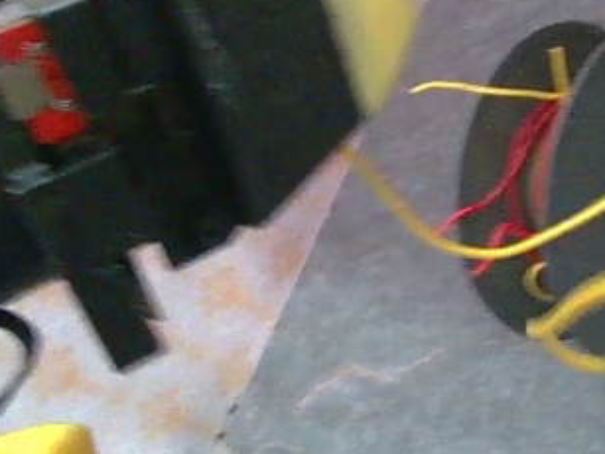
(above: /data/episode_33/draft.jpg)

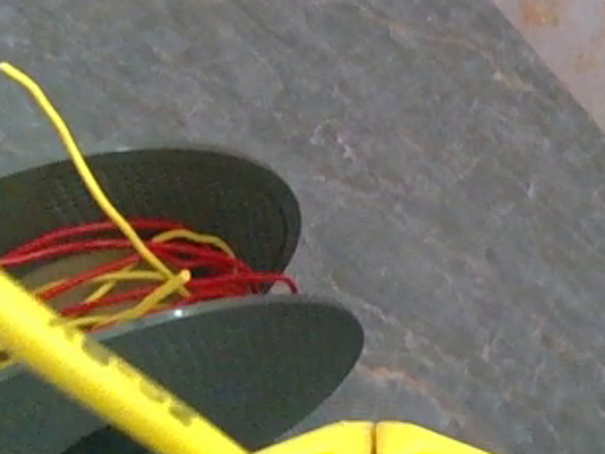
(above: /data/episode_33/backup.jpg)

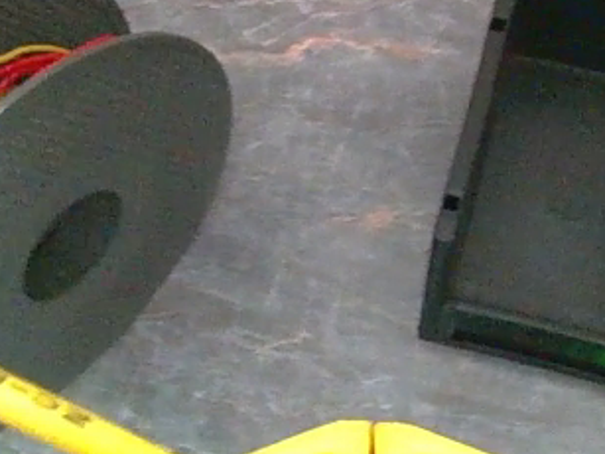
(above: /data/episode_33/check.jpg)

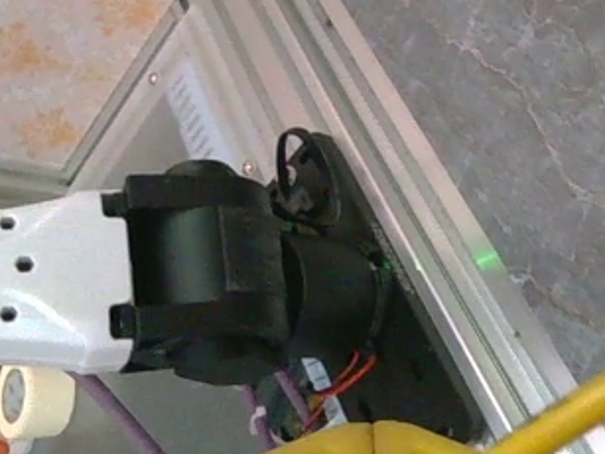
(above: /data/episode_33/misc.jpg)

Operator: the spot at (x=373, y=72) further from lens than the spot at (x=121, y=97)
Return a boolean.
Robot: false
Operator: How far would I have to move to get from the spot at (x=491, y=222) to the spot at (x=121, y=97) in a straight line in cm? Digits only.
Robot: 38.7
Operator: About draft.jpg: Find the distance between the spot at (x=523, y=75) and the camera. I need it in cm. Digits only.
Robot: 42.6
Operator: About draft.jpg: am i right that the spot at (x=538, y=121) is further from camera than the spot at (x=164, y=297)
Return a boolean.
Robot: false
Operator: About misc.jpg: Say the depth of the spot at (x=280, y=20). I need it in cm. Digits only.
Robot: 50.9
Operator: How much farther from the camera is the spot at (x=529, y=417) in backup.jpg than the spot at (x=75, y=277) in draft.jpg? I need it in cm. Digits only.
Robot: 31.2
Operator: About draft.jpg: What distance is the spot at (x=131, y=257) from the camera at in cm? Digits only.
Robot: 14.5
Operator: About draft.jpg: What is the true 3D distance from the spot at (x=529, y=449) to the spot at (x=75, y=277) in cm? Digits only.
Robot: 45.7
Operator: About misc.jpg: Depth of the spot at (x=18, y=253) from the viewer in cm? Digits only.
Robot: 29.0
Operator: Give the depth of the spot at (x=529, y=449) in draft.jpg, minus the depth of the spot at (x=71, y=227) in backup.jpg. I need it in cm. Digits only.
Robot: 24.4
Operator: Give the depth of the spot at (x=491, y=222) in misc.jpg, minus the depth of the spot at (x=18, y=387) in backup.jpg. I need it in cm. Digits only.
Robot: 14.0
